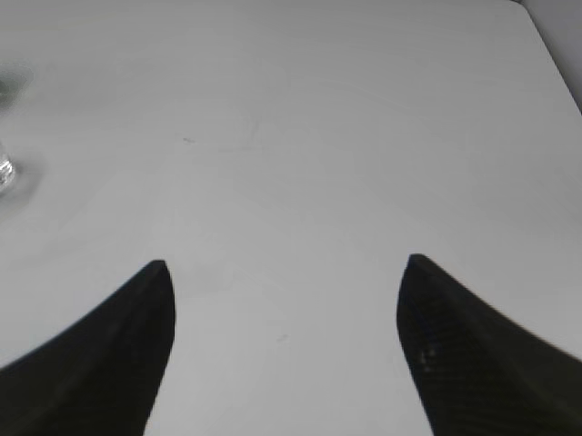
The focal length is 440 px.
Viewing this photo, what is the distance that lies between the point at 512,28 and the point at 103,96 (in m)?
0.489

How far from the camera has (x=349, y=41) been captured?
0.543m

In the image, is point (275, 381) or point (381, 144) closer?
point (275, 381)

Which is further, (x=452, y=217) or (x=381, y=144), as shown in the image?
(x=381, y=144)

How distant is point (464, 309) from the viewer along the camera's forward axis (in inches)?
3.59

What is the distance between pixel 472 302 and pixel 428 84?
0.437 meters

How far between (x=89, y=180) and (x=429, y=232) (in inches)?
12.15

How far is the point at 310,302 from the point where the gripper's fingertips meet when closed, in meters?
0.223

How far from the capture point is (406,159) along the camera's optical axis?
42.4cm

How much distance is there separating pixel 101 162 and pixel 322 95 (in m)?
0.235

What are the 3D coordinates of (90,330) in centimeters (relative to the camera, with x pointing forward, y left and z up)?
(8.3, 3.7, -2.4)

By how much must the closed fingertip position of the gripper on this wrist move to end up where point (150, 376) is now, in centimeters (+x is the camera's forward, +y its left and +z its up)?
(-2.0, 3.1, -1.4)

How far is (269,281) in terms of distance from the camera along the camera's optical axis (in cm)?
34.9

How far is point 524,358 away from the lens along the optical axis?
7.4cm

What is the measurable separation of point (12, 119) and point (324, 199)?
0.337m

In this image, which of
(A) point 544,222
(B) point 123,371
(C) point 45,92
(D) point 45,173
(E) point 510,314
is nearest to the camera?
(B) point 123,371

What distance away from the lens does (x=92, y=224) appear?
0.384m

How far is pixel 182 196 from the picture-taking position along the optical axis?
15.81 inches

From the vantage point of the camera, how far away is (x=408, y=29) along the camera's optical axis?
0.555m

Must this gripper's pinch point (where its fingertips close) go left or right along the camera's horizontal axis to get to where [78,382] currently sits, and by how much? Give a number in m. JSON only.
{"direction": "left", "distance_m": 0.031}

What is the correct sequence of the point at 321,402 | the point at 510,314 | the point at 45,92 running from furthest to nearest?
the point at 45,92
the point at 510,314
the point at 321,402

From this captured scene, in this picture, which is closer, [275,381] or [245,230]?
[275,381]

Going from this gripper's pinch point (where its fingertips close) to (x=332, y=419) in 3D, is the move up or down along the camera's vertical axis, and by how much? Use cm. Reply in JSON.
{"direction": "down", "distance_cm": 11.5}

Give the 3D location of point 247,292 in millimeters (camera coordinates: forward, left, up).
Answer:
(344, 35, -70)

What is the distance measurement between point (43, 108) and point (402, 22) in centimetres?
43.1

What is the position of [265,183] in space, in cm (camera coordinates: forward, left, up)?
(41.0, 2.6, 1.7)

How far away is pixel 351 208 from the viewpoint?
1.282 feet
